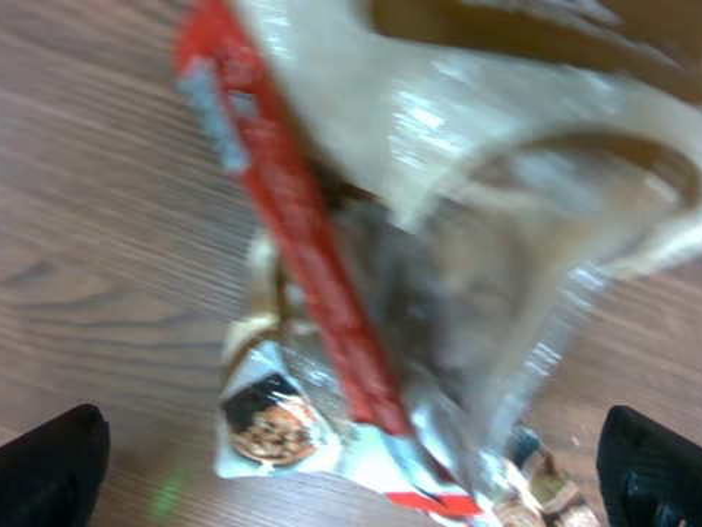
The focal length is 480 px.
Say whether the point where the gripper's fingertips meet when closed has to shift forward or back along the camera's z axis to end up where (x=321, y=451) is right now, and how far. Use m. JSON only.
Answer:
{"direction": "forward", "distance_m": 0.078}

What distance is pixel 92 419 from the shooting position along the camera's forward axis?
0.09 meters

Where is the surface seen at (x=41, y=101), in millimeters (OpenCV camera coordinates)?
(-103, -54, 156)

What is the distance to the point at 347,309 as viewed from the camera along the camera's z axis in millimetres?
128

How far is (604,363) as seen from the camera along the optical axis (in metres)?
0.17

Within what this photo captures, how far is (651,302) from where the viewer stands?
0.16 m

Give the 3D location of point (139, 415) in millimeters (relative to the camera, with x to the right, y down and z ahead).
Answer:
(-102, 73, 227)

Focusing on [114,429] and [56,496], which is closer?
[56,496]

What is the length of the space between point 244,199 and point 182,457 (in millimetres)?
150

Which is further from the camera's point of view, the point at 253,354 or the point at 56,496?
the point at 253,354

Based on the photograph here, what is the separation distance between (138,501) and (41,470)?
0.23 metres

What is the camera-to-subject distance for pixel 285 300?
0.16 meters

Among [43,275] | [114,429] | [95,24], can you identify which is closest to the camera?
[95,24]

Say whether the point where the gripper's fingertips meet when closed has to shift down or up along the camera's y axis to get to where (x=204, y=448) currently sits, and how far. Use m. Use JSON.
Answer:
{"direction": "down", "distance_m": 0.057}

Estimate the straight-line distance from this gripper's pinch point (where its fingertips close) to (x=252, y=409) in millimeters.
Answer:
85

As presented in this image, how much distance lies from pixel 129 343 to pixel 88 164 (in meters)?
0.08

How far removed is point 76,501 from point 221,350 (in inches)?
4.49

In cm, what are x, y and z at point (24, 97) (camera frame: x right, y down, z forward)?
(-10.9, -5.5, 15.6)

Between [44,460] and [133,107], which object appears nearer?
[44,460]

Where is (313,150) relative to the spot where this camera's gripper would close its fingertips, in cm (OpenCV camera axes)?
(-0.8, -6.4, 3.1)

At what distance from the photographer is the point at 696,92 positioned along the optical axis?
0.12m

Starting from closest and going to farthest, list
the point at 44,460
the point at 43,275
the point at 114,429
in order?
the point at 44,460 < the point at 43,275 < the point at 114,429

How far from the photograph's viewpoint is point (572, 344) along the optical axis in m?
0.17

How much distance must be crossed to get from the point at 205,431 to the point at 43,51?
168 mm

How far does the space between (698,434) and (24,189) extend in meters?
0.27

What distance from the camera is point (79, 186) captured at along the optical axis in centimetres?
17.0

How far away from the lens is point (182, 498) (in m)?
0.26
